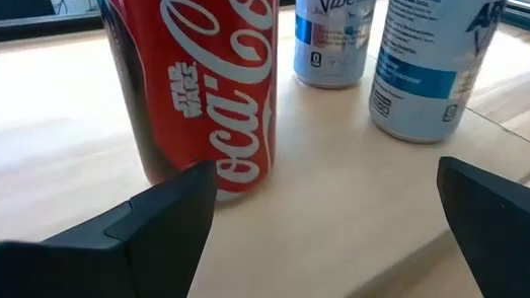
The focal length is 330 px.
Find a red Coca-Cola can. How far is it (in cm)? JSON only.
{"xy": [199, 54], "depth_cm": 11.1}
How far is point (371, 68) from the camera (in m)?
0.29
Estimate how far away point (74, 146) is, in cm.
18.5
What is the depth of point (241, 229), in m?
0.15
